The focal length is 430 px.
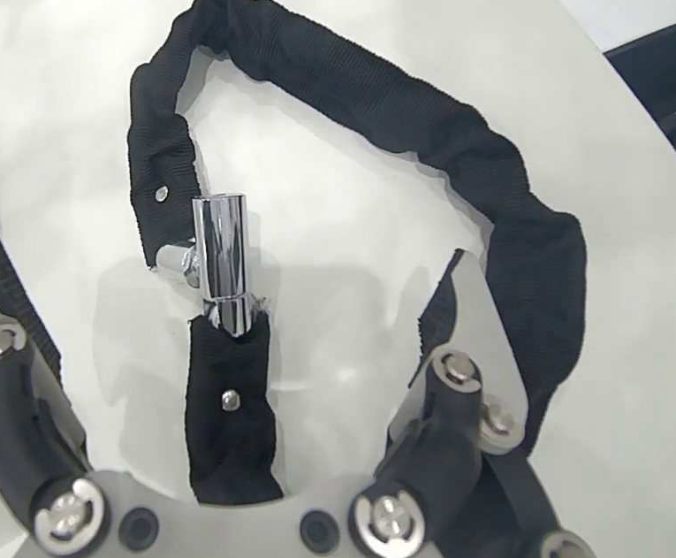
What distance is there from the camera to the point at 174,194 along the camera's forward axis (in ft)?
0.516

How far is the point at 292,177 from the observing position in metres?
0.178

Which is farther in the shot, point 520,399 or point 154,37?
point 154,37

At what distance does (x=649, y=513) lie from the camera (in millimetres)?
164

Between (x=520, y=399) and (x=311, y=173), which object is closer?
(x=520, y=399)

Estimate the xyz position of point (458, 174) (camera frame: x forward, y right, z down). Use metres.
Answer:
(0.164, 0.043, -0.038)

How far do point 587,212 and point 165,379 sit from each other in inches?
6.86

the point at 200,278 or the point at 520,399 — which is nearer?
the point at 520,399

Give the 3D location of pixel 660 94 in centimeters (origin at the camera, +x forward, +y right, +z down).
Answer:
(50.4, 34.6, -19.9)

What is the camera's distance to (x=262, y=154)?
0.180 m

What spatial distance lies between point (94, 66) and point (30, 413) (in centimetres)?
18.6

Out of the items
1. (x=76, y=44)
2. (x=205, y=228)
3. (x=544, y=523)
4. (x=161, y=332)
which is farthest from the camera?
(x=76, y=44)

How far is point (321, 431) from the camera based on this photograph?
0.159 m

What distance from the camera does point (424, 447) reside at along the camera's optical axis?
82 mm

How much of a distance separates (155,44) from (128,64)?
1.7cm

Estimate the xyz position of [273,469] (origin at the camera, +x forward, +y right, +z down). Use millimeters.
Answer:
(155, -23, 67)

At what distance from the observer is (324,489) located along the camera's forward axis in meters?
0.068

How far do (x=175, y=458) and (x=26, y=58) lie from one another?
211 mm

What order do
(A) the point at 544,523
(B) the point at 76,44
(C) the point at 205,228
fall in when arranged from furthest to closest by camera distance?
(B) the point at 76,44 > (C) the point at 205,228 > (A) the point at 544,523

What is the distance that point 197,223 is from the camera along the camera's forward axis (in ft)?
0.439

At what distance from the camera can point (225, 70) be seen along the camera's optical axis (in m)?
0.187

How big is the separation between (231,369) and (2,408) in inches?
3.13

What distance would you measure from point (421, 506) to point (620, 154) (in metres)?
0.175
